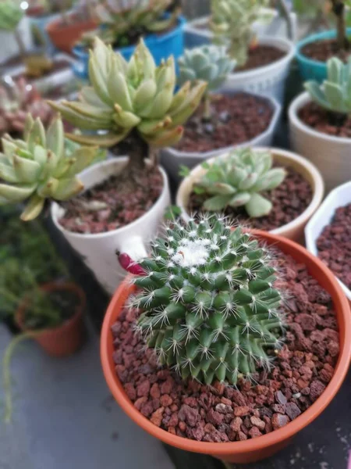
nearer of the blue plastic pot at 150,41 and the surface at 44,68	The blue plastic pot at 150,41
nearer of the pot with soil at 274,188 and the brown plastic pot at 63,332	The pot with soil
nearer of the surface at 265,44 and the surface at 86,111	The surface at 86,111
